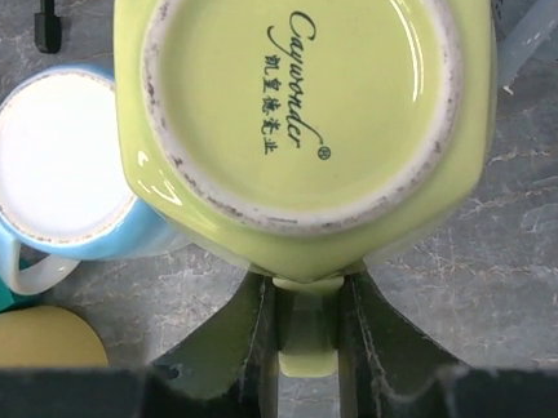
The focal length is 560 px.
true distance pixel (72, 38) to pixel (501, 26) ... 23.9 centimeters
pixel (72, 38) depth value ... 33.0 centimeters
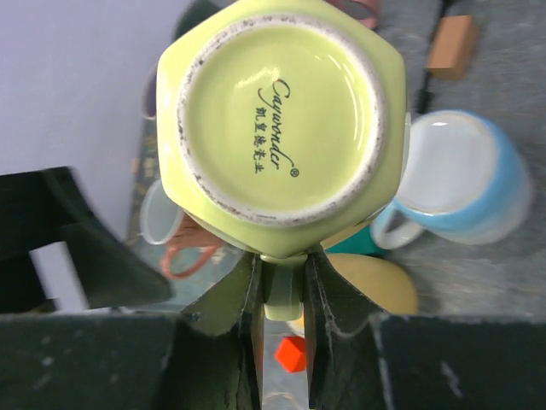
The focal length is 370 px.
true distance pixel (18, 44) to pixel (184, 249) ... 42.0 centimeters
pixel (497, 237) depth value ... 27.4 centimeters
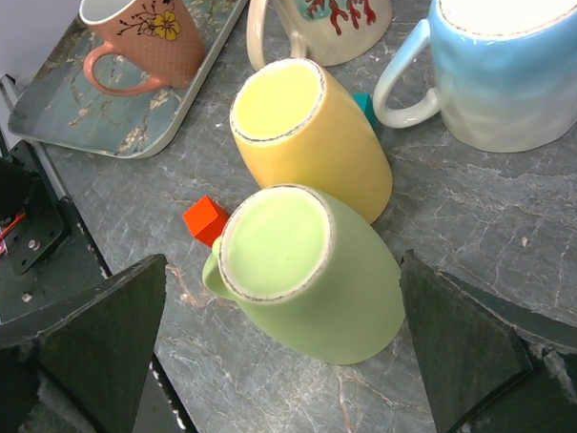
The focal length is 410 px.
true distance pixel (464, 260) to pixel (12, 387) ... 23.0 centimeters
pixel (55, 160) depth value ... 47.8 centimeters
